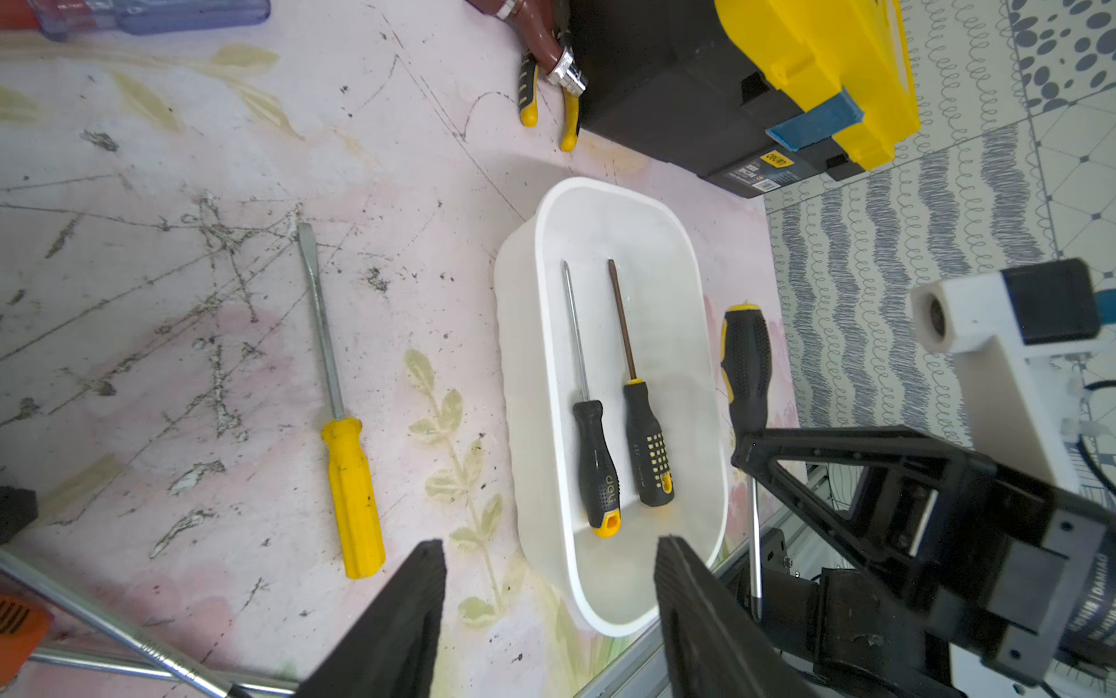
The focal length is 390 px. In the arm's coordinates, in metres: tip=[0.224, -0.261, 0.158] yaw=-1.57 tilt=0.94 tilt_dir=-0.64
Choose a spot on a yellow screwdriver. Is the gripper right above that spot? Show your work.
Yellow screwdriver: at (351, 482)
Going straight down, the gripper lands at: (374, 497)
Gap right in the picture ≈ -0.016 m
Gap up in the picture ≈ 0.009 m
Picture right, in the arm's axes = (cos(yaw), sin(yaw)) = (cos(-1.57), sin(-1.57)) = (0.001, -1.000)
Picture up, in the arm's axes = (-sin(yaw), cos(yaw)) = (1.000, 0.001)
Move = gap right × picture right + gap up × picture up = -0.016 × (0.001, -1.000) + 0.009 × (1.000, 0.001) = (0.009, 0.016) m
Target = tip + move = (0.224, -0.261) + (0.009, 0.016) = (0.233, -0.245) m
Distance to move = √(0.009² + 0.016²) = 0.018 m
Lined up (within 0.02 m)? 0.018 < 0.02, so yes
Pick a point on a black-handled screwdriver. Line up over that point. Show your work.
Black-handled screwdriver: at (594, 459)
Going straight down, the gripper lands at: (374, 497)
Gap right in the picture ≈ 0.140 m
Gap up in the picture ≈ 0.014 m
Picture right, in the arm's axes = (cos(yaw), sin(yaw)) = (cos(-1.57), sin(-1.57)) = (0.001, -1.000)
Picture up, in the arm's axes = (-sin(yaw), cos(yaw)) = (1.000, 0.001)
Move = gap right × picture right + gap up × picture up = 0.140 × (0.001, -1.000) + 0.014 × (1.000, 0.001) = (0.014, -0.140) m
Target = tip + move = (0.224, -0.261) + (0.014, -0.140) = (0.238, -0.401) m
Distance to move = √(0.014² + (-0.140)²) = 0.141 m
Lined up before moving (within 0.02 m)? 0.141 ≥ 0.02, so no
